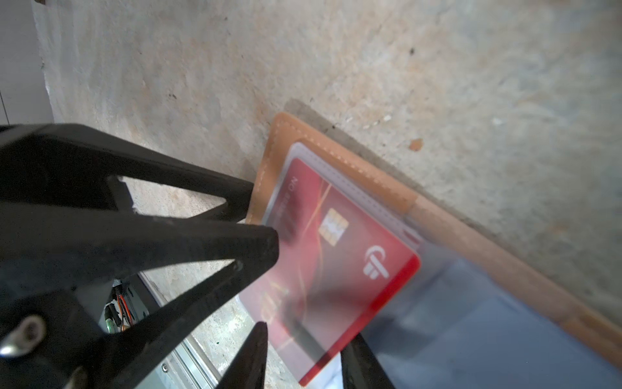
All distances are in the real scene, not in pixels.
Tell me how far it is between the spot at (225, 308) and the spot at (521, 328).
15.7 cm.

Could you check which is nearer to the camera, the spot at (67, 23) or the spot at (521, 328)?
The spot at (521, 328).

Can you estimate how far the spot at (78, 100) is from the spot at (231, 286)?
32.1 cm.

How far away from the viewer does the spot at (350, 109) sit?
7.7 cm.

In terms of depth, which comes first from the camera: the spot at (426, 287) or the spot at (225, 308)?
The spot at (426, 287).

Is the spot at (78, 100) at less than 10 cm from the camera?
No.

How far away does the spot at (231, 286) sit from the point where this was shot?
8.4 cm.

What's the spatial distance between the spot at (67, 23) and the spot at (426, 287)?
37.1 cm.

